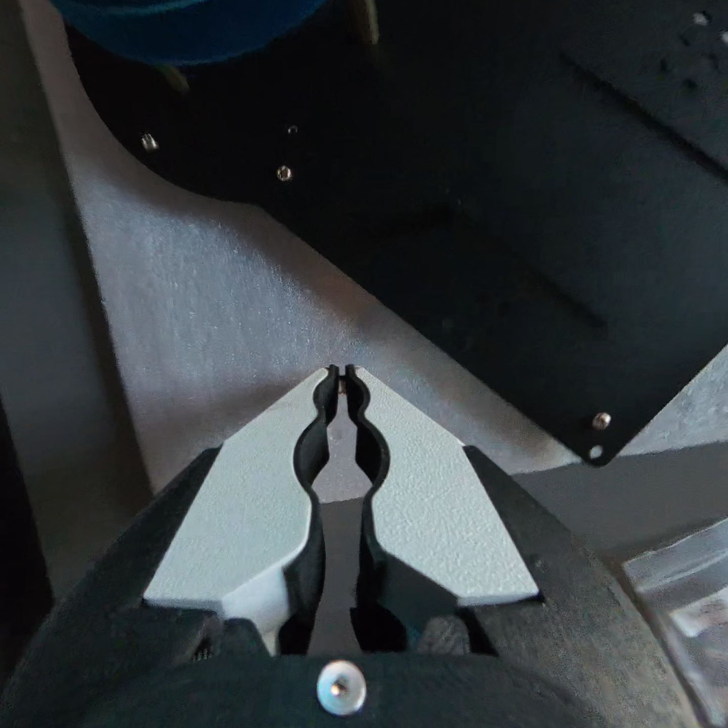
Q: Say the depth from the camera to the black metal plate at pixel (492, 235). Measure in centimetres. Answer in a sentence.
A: From the lens, the black metal plate at pixel (492, 235) is about 14.5 cm away.
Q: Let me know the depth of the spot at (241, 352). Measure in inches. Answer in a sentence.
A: The depth of the spot at (241, 352) is 6.6 in.
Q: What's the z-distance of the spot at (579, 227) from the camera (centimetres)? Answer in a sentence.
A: The estimated depth of the spot at (579, 227) from the camera is 14.1 cm.
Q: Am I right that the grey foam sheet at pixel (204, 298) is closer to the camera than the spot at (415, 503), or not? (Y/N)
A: N
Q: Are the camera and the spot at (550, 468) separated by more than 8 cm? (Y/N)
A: Y
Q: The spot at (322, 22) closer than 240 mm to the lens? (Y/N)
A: Y
